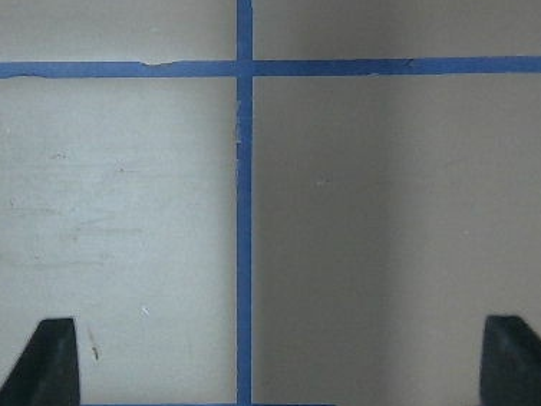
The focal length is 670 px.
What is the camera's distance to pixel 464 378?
0.482 meters

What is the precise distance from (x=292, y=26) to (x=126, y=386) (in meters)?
0.272

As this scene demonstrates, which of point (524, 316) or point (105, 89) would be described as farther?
point (524, 316)

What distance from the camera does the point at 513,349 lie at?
0.435ft

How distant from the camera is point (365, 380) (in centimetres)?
48.1

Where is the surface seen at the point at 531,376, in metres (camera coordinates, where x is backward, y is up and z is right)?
(-0.124, -0.031, 0.046)

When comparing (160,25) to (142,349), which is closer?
(160,25)

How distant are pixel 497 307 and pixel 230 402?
0.195 m

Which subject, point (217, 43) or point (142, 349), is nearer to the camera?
point (217, 43)

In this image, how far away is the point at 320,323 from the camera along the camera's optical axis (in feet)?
1.528

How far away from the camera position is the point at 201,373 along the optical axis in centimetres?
47.4

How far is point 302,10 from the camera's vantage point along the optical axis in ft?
1.319

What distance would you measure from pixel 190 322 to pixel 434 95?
0.721 ft

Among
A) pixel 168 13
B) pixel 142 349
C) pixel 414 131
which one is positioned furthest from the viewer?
pixel 142 349

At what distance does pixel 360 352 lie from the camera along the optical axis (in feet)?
1.554

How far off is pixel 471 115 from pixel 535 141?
0.148 ft

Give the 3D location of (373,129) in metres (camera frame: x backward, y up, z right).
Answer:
(-0.427, 0.046, 0.065)

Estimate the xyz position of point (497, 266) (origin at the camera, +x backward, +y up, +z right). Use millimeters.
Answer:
(-458, -42, 150)

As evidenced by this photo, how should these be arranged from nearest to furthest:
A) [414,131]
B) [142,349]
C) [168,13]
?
1. [168,13]
2. [414,131]
3. [142,349]

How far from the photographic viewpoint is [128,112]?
416mm

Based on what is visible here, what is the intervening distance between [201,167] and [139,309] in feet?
0.358

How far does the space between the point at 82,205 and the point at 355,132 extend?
18.3cm

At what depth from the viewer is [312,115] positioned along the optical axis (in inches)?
16.62
